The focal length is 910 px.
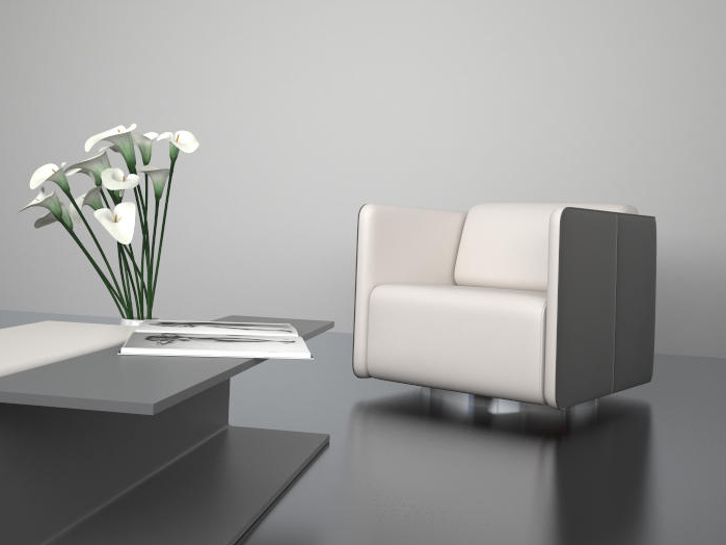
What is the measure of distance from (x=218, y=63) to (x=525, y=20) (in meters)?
1.76

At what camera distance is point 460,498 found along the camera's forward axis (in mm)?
2002

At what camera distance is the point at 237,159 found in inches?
206

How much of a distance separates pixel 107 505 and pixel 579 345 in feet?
5.34

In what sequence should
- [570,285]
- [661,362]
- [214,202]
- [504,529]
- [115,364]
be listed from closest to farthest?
[115,364], [504,529], [570,285], [661,362], [214,202]

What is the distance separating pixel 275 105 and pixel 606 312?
2.70 m

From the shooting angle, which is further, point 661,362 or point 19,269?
point 19,269

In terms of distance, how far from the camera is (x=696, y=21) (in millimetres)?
4715

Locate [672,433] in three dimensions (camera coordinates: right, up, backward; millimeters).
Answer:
(914, -470, -2803)

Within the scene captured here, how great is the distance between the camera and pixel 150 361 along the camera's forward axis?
1.60m

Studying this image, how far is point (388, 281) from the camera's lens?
328 centimetres

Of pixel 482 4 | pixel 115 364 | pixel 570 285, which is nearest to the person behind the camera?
pixel 115 364

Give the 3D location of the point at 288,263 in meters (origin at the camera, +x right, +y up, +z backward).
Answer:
(-0.42, 0.05, -5.19)

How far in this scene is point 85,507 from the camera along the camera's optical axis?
169cm

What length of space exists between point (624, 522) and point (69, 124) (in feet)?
14.6

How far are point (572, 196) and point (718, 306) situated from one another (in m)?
0.90

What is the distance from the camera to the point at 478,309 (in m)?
2.92

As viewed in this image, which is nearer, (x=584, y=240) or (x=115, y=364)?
(x=115, y=364)

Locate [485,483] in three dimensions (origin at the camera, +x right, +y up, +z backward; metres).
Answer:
(0.28, -0.47, -2.14)

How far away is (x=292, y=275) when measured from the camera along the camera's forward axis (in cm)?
518

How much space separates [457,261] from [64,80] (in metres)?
3.04

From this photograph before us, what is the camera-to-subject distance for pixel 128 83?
17.5 feet

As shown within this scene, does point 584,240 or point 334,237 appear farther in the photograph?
point 334,237
